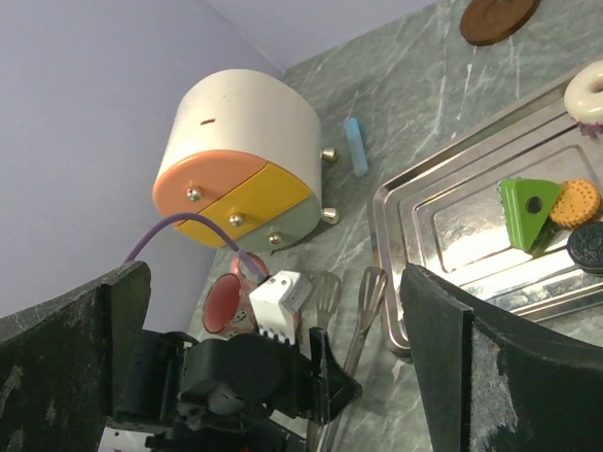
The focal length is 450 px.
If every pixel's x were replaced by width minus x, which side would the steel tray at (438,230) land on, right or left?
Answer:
left
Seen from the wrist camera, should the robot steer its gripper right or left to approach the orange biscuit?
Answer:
right
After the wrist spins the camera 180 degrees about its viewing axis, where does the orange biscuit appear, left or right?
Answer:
left
